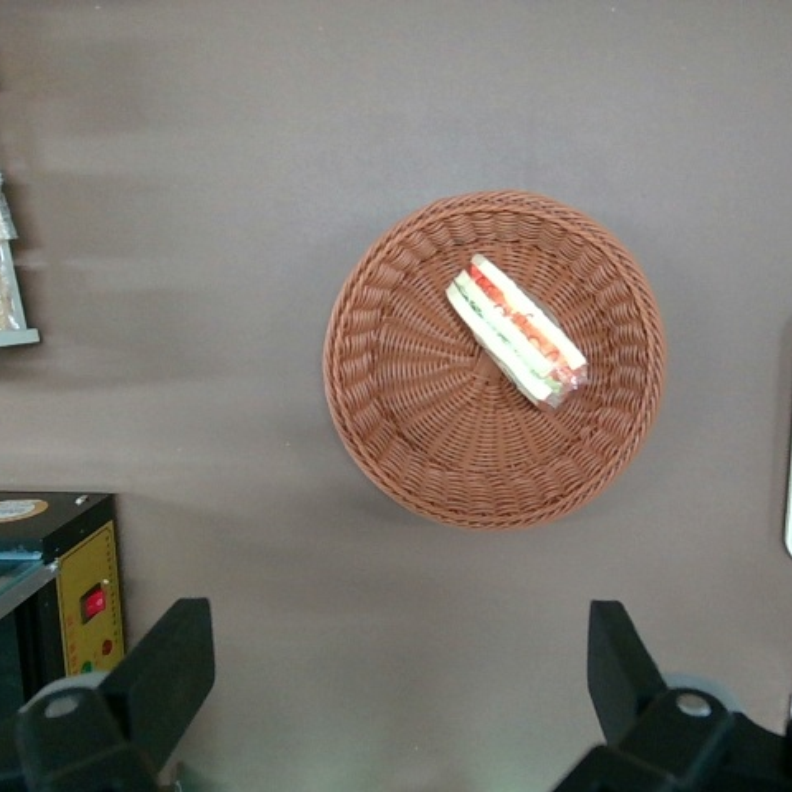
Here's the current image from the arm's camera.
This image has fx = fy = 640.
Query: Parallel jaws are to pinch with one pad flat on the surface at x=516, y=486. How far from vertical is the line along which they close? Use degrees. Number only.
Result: 46
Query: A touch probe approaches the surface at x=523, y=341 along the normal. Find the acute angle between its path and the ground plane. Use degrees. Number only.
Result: 47
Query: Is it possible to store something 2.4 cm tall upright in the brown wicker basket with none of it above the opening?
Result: Yes.
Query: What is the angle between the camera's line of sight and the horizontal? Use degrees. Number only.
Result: 79
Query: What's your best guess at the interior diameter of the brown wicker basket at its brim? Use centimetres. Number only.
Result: 27.5
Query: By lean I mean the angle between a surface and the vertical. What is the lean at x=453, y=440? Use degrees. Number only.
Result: 89
